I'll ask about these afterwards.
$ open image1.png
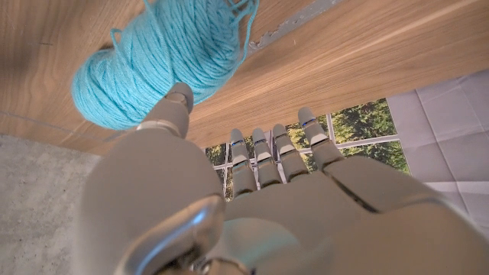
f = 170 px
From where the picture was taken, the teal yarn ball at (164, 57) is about 16.8cm away.
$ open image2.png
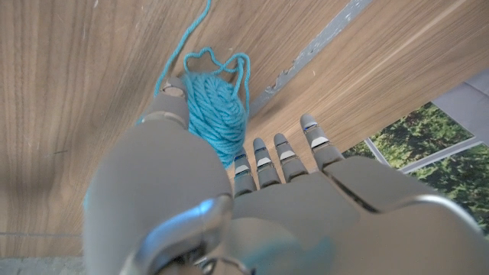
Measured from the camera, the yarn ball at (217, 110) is 14.1cm away.
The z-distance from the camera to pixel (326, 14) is 18.0cm.
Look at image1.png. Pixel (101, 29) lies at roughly 24.0cm from the camera.
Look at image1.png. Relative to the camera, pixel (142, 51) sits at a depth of 17.4cm.
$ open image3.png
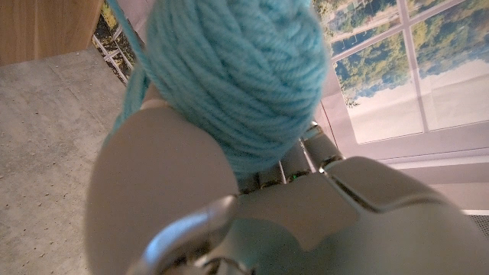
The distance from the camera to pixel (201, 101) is 7.1cm.
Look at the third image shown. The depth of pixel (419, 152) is 36.6cm.
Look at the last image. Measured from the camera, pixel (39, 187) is 54.5cm away.
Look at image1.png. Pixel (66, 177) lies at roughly 68.0cm from the camera.
